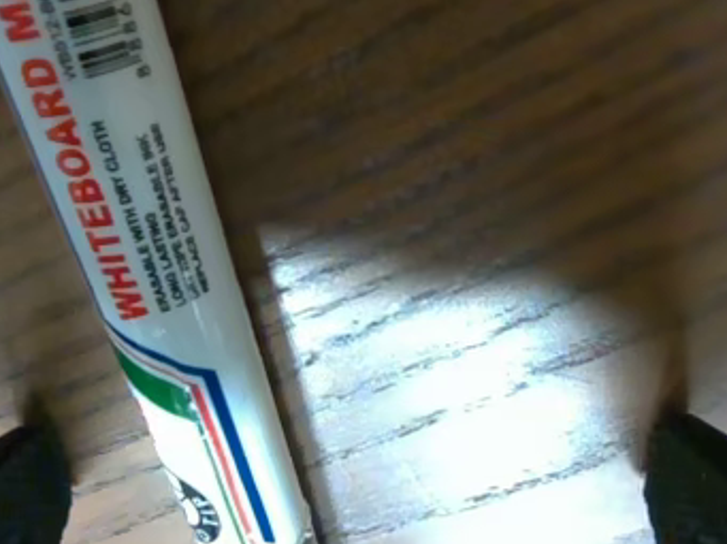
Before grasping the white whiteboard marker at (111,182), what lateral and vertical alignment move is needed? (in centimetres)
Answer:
The offset is 2 centimetres to the left and 5 centimetres up.
